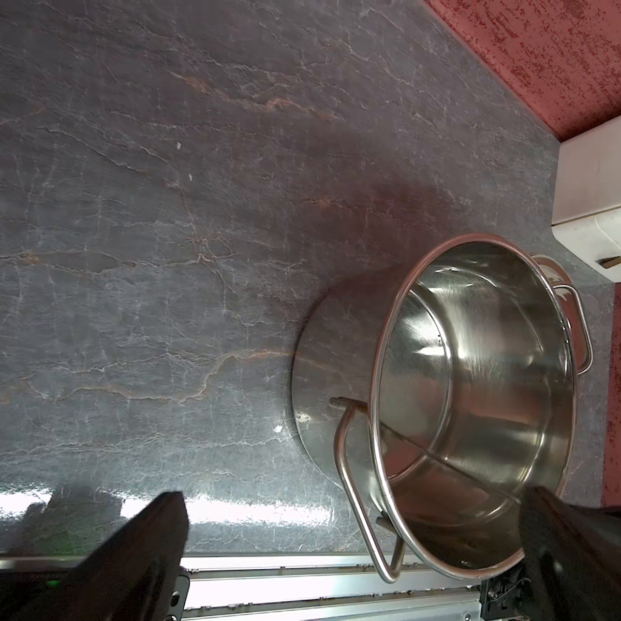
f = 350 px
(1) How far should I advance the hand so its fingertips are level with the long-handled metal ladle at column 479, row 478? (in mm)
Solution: 221 millimeters
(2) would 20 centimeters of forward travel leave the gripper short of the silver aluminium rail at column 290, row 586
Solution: no
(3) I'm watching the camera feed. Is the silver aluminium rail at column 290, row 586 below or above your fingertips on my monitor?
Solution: below
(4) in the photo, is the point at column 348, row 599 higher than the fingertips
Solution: no
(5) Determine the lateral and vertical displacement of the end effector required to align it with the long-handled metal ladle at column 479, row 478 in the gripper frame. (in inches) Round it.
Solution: 6 inches to the right, then 10 inches down
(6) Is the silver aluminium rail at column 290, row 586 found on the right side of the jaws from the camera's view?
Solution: no
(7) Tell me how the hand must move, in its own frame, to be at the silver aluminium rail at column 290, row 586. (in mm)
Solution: 65 millimeters to the left, then 316 millimeters down, then 139 millimeters forward
